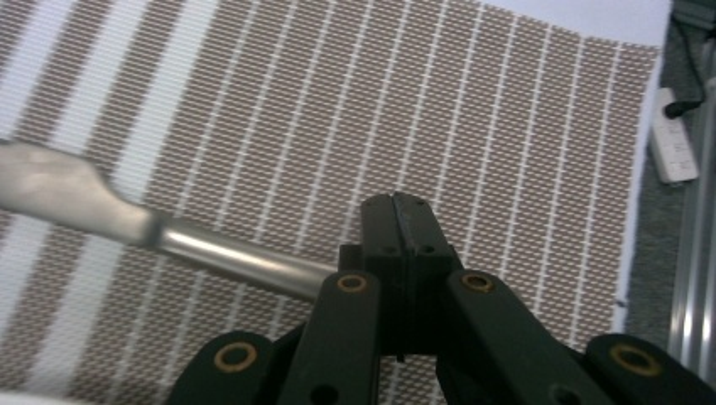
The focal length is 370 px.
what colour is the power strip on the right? The power strip is white.
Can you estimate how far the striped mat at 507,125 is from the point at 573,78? 1.3 inches
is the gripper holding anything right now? It doesn't look like it's holding anything; the jaws look closed, with a metal utensil lying just behind them.
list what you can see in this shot table knife, striped placemat, power strip with a black plug, metal rail, grey carpet, black gripper
